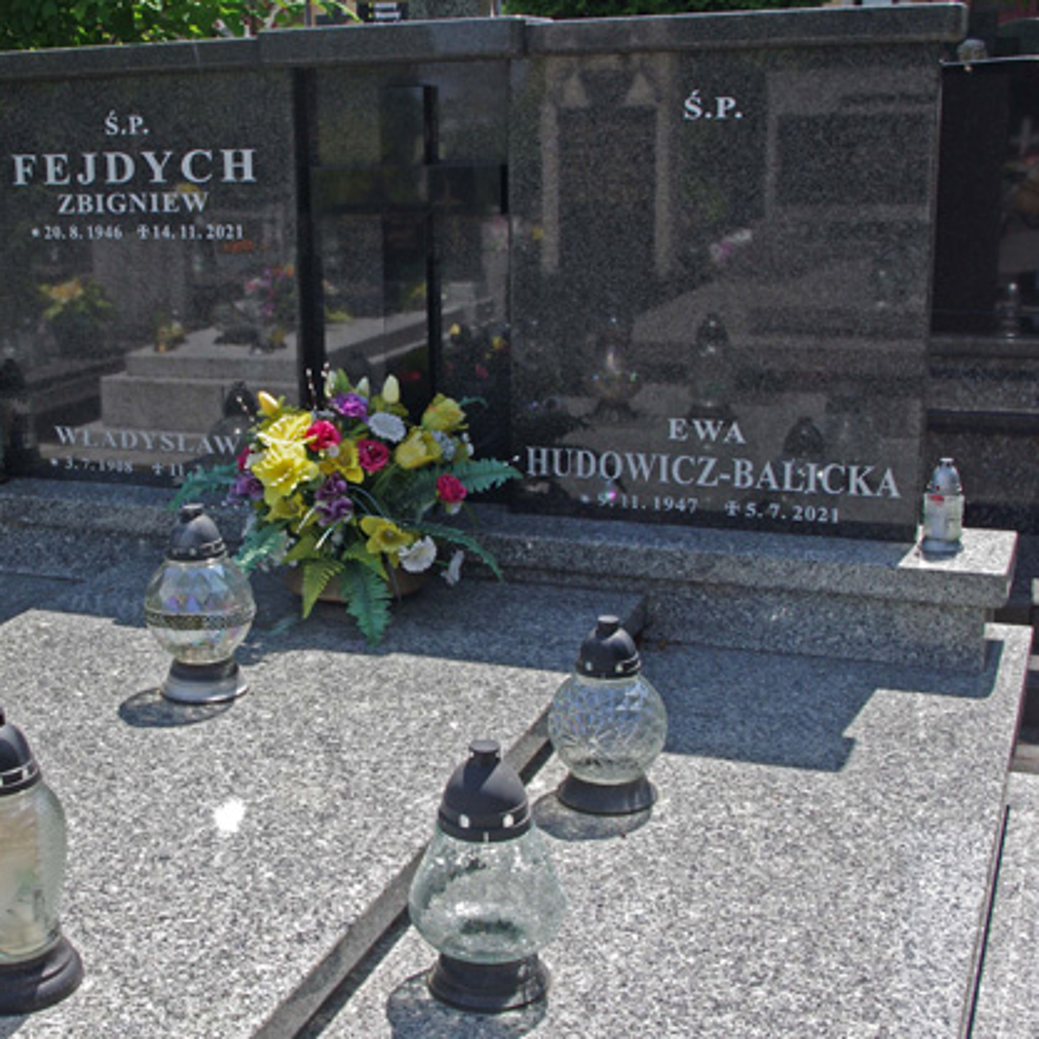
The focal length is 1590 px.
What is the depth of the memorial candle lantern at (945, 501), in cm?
274.2
